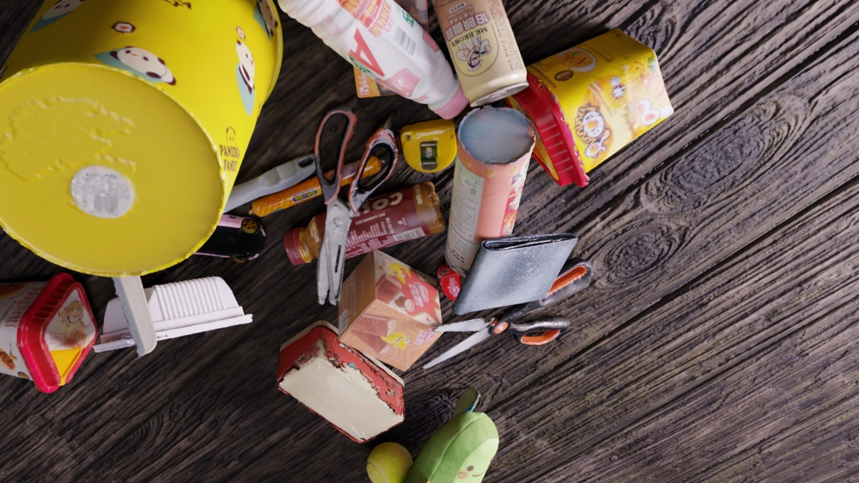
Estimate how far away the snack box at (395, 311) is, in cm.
88.6
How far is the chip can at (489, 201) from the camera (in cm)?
76.6
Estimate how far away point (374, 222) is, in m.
0.81
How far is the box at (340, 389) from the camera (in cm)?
97.5
